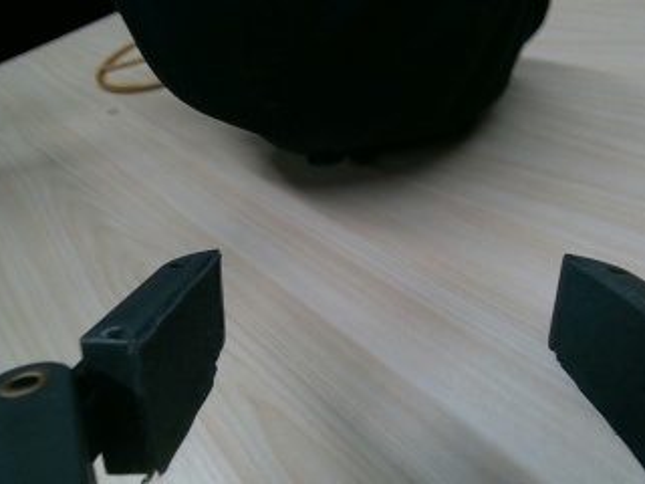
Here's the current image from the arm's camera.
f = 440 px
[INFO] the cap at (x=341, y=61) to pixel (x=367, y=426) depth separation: 0.9 inches
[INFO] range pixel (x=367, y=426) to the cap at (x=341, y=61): 5.0 inches
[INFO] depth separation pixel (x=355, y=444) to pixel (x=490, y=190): 2.4 inches
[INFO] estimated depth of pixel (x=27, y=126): 15.6 inches
